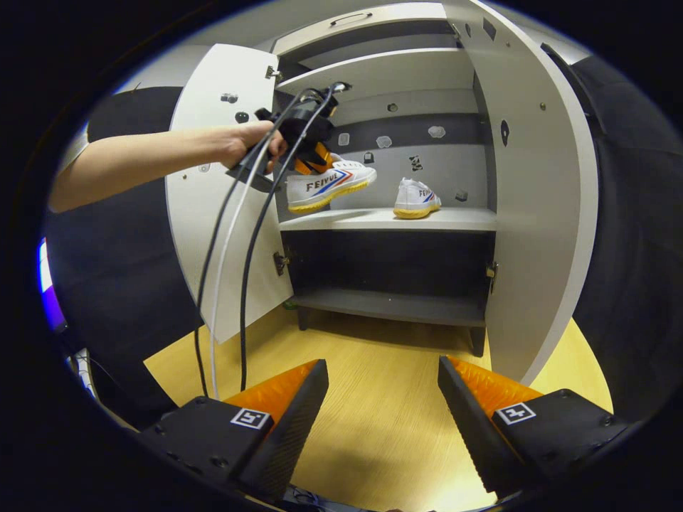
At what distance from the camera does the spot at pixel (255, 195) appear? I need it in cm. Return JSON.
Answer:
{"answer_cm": 45.2}
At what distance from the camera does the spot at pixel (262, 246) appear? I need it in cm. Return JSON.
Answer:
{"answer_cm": 48.5}
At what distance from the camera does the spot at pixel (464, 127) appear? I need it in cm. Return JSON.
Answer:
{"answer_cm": 46.5}
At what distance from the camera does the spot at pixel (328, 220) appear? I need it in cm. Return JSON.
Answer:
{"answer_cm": 49.0}
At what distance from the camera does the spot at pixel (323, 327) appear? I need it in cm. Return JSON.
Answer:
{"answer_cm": 61.8}
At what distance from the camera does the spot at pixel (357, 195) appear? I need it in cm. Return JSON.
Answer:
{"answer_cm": 69.8}
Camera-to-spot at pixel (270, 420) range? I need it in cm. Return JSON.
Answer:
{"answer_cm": 6.9}
